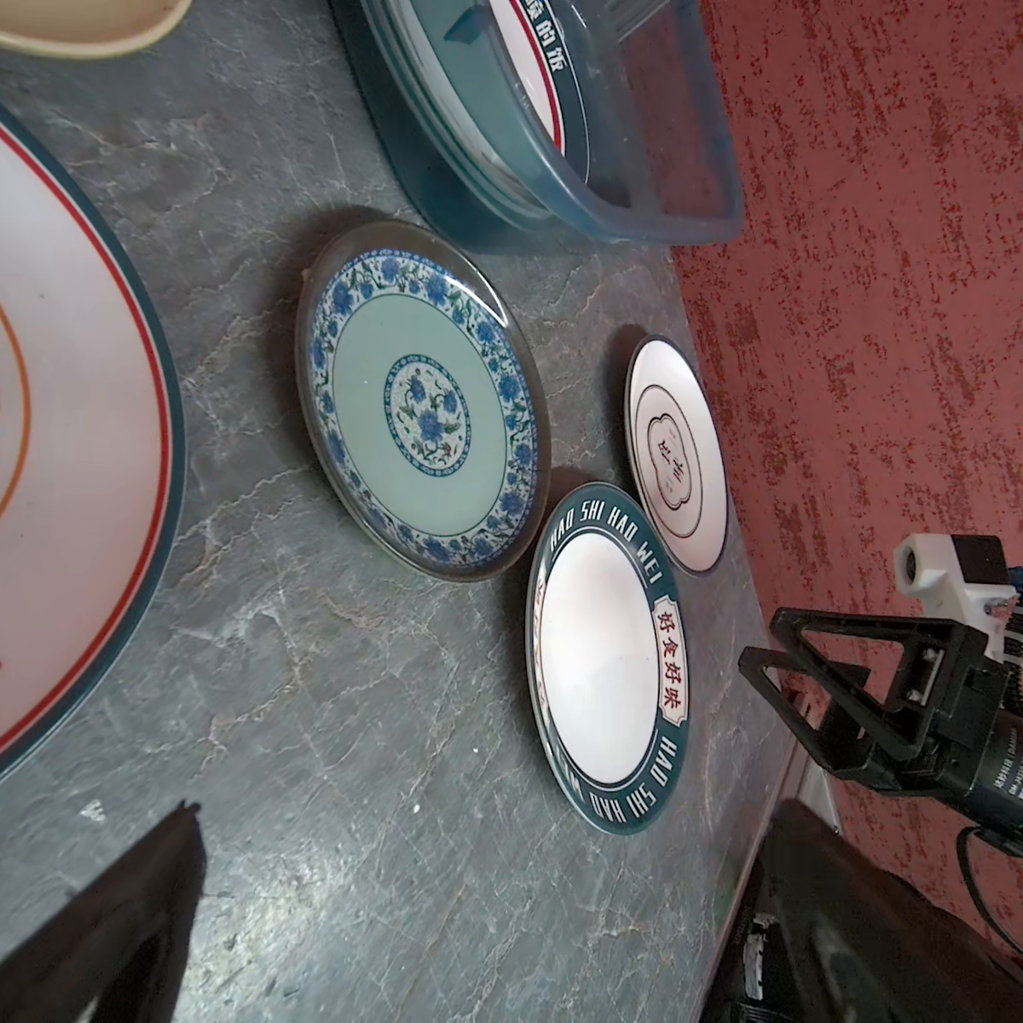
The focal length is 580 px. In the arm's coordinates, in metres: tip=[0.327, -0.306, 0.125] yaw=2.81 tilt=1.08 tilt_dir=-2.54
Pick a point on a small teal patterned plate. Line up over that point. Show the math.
Small teal patterned plate: pixel (421, 395)
Where the gripper would land: (182, 787)
Error right in the image ≈ 0.081 m
Error up in the image ≈ 0.148 m
Image right, in the arm's axes = (cos(yaw), sin(yaw)) = (cos(2.81), sin(2.81)) = (-0.946, 0.326)
Image up, in the arm's axes = (-sin(yaw), cos(yaw)) = (-0.326, -0.946)
Move = error right × image right + error up × image up = 0.081 × (-0.946, 0.326) + 0.148 × (-0.326, -0.946) = (-0.125, -0.114) m
New position = tip + move = (0.327, -0.306) + (-0.125, -0.114) = (0.202, -0.420) m
Distance to move = √((-0.125)² + (-0.114)²) = 0.169 m
Lined up before moving (within 0.02 m)? 0.169 ≥ 0.02, so no
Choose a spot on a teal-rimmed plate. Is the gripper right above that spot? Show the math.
Teal-rimmed plate: pixel (609, 679)
Where the gripper would land: (182, 787)
Error right in the image ≈ 0.238 m
Error up in the image ≈ 0.036 m
Image right, in the arm's axes = (cos(yaw), sin(yaw)) = (cos(2.81), sin(2.81)) = (-0.946, 0.326)
Image up, in the arm's axes = (-sin(yaw), cos(yaw)) = (-0.326, -0.946)
Move = error right × image right + error up × image up = 0.238 × (-0.946, 0.326) + 0.036 × (-0.326, -0.946) = (-0.237, 0.044) m
New position = tip + move = (0.327, -0.306) + (-0.237, 0.044) = (0.090, -0.262) m
Distance to move = √((-0.237)² + 0.044²) = 0.241 m
Lined up (within 0.02 m)? 0.241 ≥ 0.02, so no
